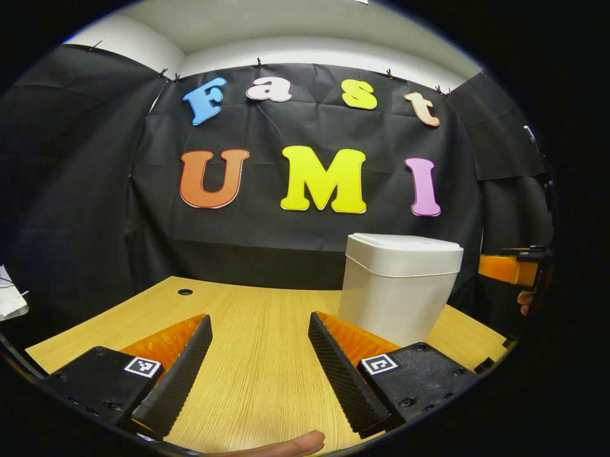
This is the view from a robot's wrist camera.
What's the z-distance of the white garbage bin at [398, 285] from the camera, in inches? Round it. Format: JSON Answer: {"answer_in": 10}
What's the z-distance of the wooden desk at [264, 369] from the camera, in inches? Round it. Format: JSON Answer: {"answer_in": 11}
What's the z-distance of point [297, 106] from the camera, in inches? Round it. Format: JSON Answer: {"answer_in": 29}
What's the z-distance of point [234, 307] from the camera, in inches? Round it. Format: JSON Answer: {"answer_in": 19}
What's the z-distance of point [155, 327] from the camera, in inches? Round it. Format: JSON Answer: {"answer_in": 12}
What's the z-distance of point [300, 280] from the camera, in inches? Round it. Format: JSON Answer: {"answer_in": 28}
